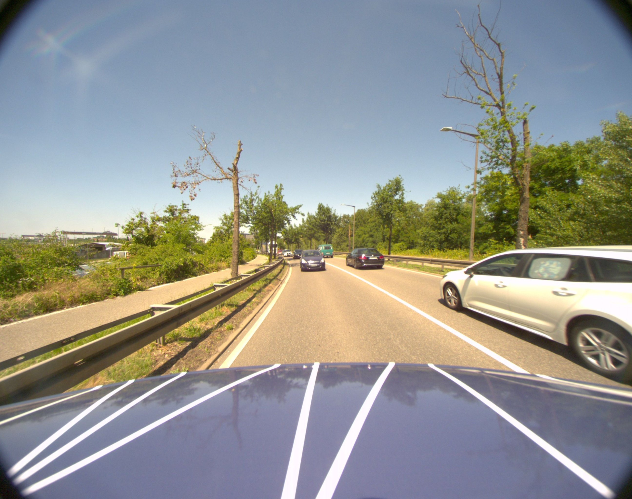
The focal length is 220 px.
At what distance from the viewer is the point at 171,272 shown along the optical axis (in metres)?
9.21

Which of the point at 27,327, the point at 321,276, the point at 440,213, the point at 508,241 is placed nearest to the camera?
the point at 27,327

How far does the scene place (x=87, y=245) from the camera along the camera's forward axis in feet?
25.8

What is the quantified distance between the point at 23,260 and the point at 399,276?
45.5ft

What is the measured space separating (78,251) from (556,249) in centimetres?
2328

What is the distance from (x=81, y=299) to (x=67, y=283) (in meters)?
0.90

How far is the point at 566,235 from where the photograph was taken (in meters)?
12.2

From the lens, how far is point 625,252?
8812 mm

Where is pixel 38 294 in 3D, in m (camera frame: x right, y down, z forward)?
(-6.78, 1.03, 5.41)

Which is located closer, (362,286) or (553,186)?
(362,286)

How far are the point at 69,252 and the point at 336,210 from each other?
127ft

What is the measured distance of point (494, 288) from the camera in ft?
12.3

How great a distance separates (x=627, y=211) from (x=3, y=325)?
56.9 ft

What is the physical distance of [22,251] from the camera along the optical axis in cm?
645

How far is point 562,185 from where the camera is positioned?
1712 cm

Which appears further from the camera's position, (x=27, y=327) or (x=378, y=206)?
(x=378, y=206)

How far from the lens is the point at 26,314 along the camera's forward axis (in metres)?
4.53

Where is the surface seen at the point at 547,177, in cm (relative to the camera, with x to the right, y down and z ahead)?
(1890, -616, 1822)

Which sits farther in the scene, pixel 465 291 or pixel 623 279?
pixel 465 291

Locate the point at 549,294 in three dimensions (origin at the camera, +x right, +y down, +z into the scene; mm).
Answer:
(3360, 618, 3215)

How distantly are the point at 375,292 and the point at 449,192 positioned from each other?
29759 mm

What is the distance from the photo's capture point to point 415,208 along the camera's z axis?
41.2m

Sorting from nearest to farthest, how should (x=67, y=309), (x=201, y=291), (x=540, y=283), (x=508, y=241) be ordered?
(x=540, y=283) → (x=67, y=309) → (x=201, y=291) → (x=508, y=241)
